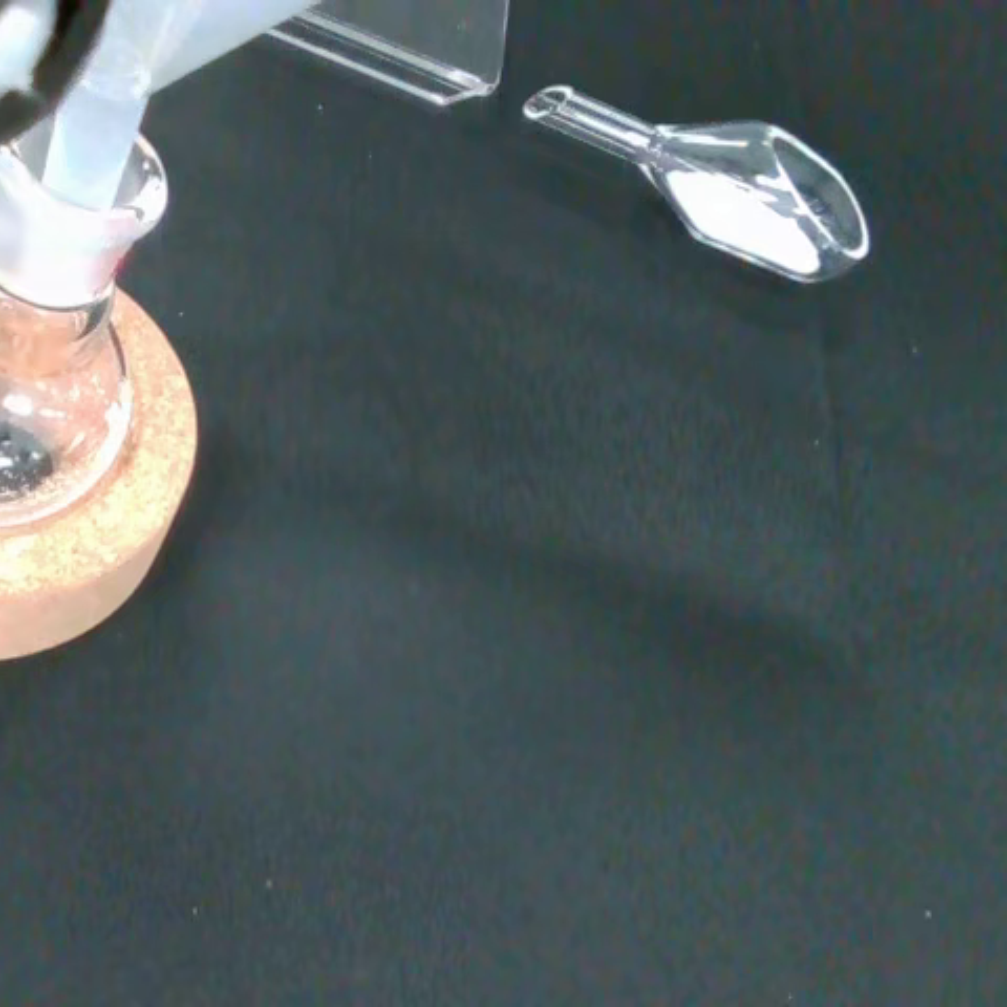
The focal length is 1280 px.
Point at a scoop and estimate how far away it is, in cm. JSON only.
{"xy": [752, 194], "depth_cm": 36.8}
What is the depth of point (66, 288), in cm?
19.7
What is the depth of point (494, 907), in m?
0.253
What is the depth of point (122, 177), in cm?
17.9
